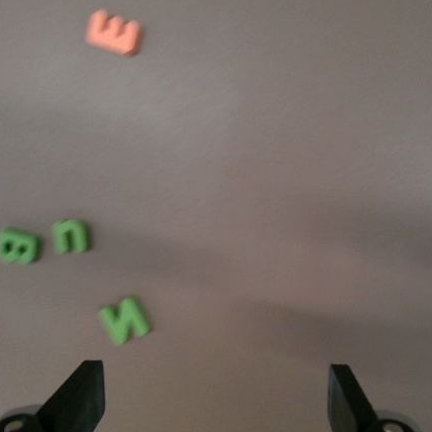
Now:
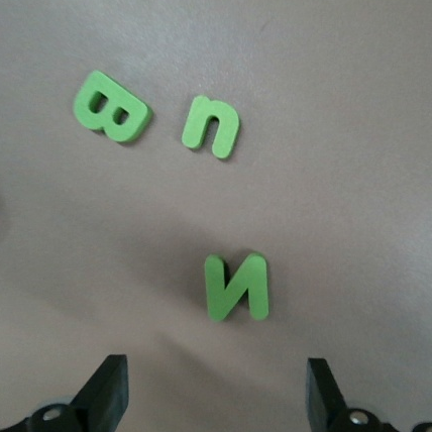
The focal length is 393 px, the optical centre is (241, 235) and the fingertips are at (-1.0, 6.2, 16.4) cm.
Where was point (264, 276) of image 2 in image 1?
[135, 308]
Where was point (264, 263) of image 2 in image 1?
[132, 301]
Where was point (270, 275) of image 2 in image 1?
[143, 305]
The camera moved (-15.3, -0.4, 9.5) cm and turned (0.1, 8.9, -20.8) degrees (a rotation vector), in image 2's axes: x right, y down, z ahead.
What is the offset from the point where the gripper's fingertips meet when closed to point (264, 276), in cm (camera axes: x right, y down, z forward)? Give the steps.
Match in image 1: (135, 308)
Lens distortion: small
With the camera's turn undone = (135, 308) rotated by (-0.1, -8.9, 20.8) degrees = (46, 257)
Disparity in x = 46 - 264 = -218 px
Pixels from centre = 46 - 241 = -195 px
Depth = (focal length * move right - pixels from centre * move ahead) / disparity = (393 * (-15.3) - (-195) * 9.5) / (-218) = (-6012.9 - (-1852.5)) / (-218) = -4160.4 / (-218) = 19.1 cm
Right of the camera = (x - centre x) * depth / focal length = (264 - 241) * 19.1 / 393 = 1.1 cm
Down from the camera = (y - centre y) * depth / focal length = (276 - 235) * 19.1 / 393 = 2.0 cm
Offset = (right, down, depth) - fingertips = (1.1, 2.0, 19.1) - (-1.0, 6.2, 16.4) = (2.1, -4.2, 2.7) cm
Is that point where the fingertips would close? no
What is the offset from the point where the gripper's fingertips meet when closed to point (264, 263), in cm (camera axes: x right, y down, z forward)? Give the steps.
Match in image 1: (132, 301)
Lens distortion: small
With the camera's turn undone = (132, 301) rotated by (-0.1, -8.9, 20.8) degrees = (46, 249)
Disparity in x = 46 - 264 = -218 px
Pixels from centre = 46 - 241 = -195 px
Depth = (focal length * move right - pixels from centre * move ahead) / disparity = (393 * (-15.3) - (-195) * 9.5) / (-218) = (-6012.9 - (-1852.5)) / (-218) = -4160.4 / (-218) = 19.1 cm
Right of the camera = (x - centre x) * depth / focal length = (264 - 241) * 19.1 / 393 = 1.1 cm
Down from the camera = (y - centre y) * depth / focal length = (263 - 235) * 19.1 / 393 = 1.4 cm
Offset = (right, down, depth) - fingertips = (1.1, 1.4, 19.1) - (-1.0, 6.2, 16.4) = (2.1, -4.8, 2.7) cm
Is that point where the fingertips would close? no
